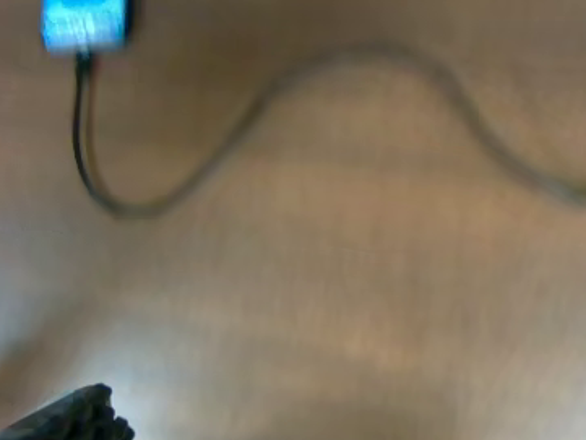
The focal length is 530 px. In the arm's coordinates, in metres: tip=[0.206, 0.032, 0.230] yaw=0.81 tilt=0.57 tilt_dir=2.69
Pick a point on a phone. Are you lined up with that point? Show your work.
Phone: pixel (85, 23)
Where the gripper would land: (445, 324)
Gap right in the image ≈ -0.273 m
Gap up in the image ≈ 0.221 m
Image right, in the arm's axes = (cos(yaw), sin(yaw)) = (cos(0.81), sin(0.81)) = (0.689, 0.724)
Image up, in the arm's axes = (-sin(yaw), cos(yaw)) = (-0.724, 0.689)
Move = gap right × image right + gap up × image up = -0.273 × (0.689, 0.724) + 0.221 × (-0.724, 0.689) = (-0.348, -0.045) m
Goal = tip + move = (0.206, 0.032) + (-0.348, -0.045) = (-0.142, -0.013) m
Distance to move = √((-0.348)² + (-0.045)²) = 0.351 m
Lined up (within 0.02 m)? 0.351 ≥ 0.02, so no
